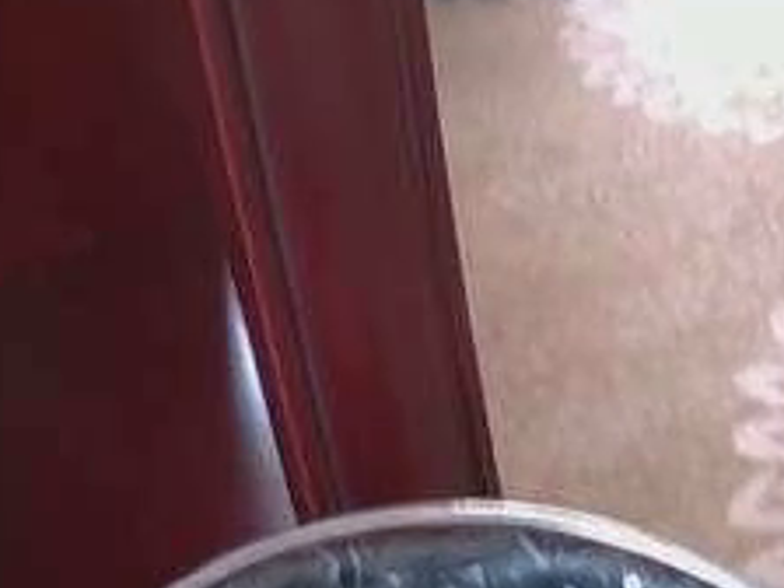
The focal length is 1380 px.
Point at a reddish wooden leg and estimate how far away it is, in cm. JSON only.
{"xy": [316, 211], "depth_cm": 42.0}
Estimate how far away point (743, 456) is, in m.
0.752
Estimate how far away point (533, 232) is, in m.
0.927
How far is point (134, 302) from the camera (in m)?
0.797
